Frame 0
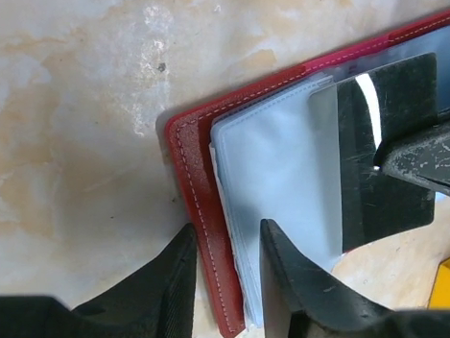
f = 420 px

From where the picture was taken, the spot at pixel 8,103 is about 0.105 meters away.
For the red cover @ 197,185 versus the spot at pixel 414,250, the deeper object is the spot at pixel 414,250.
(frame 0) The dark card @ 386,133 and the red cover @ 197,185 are 0.084 meters apart.
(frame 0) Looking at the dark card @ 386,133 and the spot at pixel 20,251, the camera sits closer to the spot at pixel 20,251.
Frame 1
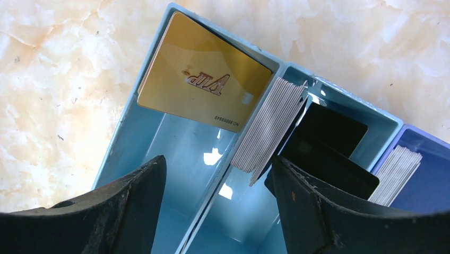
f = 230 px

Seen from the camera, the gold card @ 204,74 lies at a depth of 0.141 meters.
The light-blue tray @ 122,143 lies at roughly 0.157 meters from the camera.
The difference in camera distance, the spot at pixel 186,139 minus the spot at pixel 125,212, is 0.126 meters.
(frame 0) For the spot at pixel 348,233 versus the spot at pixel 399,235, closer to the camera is the spot at pixel 348,233.
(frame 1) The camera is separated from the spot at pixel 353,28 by 0.186 meters.
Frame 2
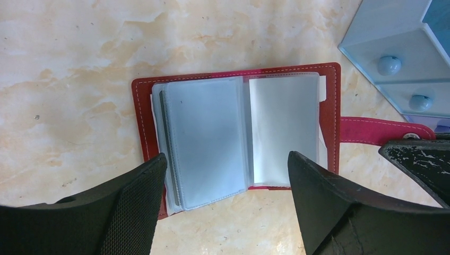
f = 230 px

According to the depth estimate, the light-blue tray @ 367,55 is 0.226 meters from the camera.
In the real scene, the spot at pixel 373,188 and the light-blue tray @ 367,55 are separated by 0.177 meters, point to point.
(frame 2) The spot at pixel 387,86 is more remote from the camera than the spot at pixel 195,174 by 0.093 meters.
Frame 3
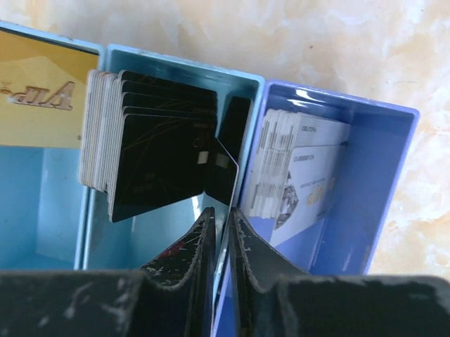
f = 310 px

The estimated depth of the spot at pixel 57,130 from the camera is 0.163 meters.
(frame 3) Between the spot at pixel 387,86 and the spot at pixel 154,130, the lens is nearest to the spot at pixel 154,130.
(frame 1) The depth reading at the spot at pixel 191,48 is 0.129 meters.
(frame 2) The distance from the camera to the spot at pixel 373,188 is 0.300 meters.
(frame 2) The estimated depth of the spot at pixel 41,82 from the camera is 0.134 meters.
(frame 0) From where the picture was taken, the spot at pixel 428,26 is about 0.179 meters away.
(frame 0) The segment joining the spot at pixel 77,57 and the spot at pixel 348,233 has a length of 0.137 meters.
